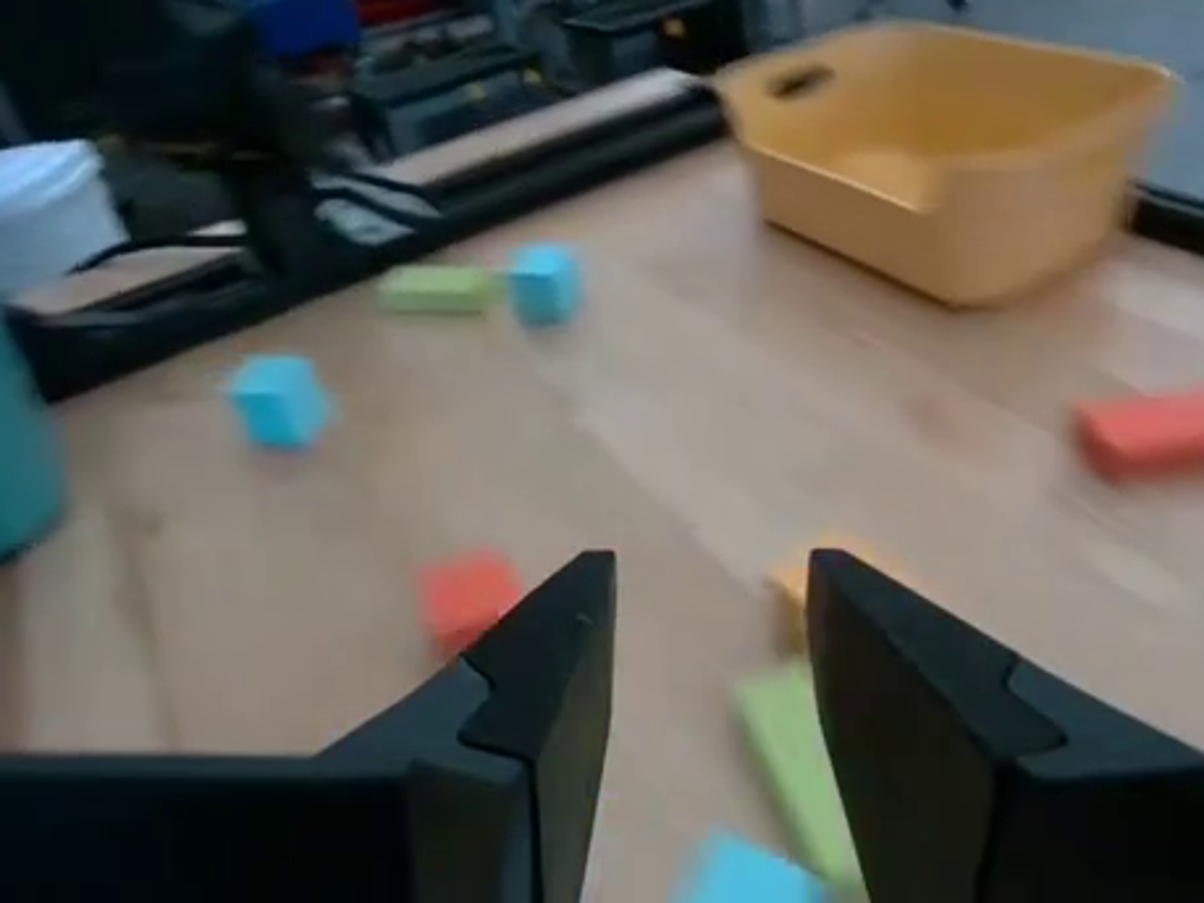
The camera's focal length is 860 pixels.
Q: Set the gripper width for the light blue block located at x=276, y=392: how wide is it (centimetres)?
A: 3.8
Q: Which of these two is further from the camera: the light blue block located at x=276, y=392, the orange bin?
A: orange bin
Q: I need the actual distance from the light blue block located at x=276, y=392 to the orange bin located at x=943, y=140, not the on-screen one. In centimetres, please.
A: 40.6
